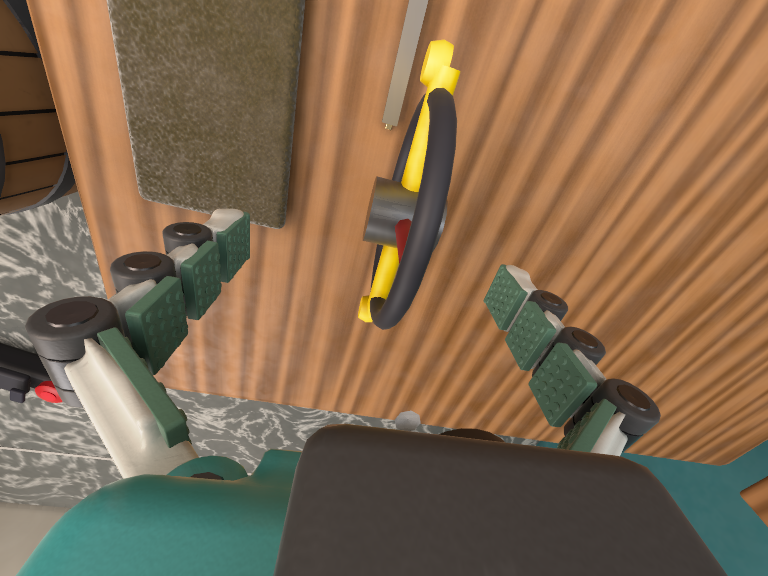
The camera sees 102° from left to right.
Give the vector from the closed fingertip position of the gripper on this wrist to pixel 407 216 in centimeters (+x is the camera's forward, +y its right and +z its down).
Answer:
(8.3, 2.1, -4.0)

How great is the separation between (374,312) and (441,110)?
0.489ft

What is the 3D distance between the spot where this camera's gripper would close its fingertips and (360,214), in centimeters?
27.5

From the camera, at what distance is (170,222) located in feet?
1.35

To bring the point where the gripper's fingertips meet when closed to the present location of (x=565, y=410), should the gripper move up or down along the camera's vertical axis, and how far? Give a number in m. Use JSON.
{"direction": "down", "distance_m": 0.052}

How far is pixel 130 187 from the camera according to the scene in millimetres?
386

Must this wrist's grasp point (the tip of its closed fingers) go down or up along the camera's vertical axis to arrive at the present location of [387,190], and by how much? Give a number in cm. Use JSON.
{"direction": "up", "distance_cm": 5.8}

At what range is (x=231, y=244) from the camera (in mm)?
122

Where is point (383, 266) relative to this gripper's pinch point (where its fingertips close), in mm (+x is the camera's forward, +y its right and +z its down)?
(125, 3, -5)

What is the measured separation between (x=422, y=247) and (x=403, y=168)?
164 millimetres

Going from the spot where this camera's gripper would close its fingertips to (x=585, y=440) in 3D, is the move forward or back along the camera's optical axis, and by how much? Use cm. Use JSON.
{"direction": "back", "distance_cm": 7.5}

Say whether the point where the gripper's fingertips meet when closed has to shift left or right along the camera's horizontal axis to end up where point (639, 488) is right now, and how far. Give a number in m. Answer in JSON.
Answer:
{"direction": "right", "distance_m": 0.024}

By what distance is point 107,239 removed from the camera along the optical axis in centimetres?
42.3

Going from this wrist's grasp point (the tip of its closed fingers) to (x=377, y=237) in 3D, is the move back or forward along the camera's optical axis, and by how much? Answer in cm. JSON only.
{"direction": "forward", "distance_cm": 9.4}

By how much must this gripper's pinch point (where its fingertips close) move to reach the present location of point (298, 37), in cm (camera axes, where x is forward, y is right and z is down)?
(14.5, -7.7, -22.1)

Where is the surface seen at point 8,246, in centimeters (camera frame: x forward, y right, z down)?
(118.0, -141.1, -15.6)

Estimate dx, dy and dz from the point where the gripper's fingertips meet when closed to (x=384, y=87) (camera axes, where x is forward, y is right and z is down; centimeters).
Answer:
(18.5, 0.4, -20.0)

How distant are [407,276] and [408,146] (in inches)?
6.40

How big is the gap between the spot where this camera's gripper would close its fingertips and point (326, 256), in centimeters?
30.6

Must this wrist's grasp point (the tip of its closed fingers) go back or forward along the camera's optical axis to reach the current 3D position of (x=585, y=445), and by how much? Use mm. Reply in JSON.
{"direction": "back", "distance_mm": 76}
